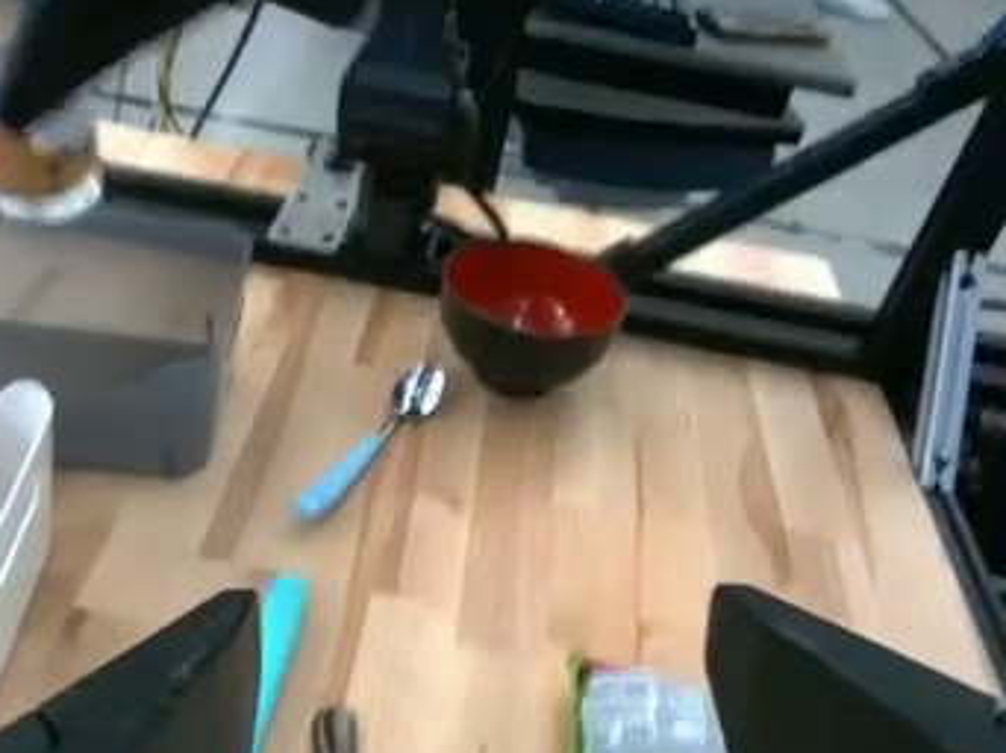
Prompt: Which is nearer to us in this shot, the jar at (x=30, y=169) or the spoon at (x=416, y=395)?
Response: The jar is the nearer one.

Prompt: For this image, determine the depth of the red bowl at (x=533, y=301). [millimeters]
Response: Estimated at 620 mm.

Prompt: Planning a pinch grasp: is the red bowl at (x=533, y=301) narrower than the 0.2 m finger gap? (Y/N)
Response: Y

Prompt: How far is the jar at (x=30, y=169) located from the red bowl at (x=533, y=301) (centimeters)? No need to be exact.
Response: Best guess: 39 cm.

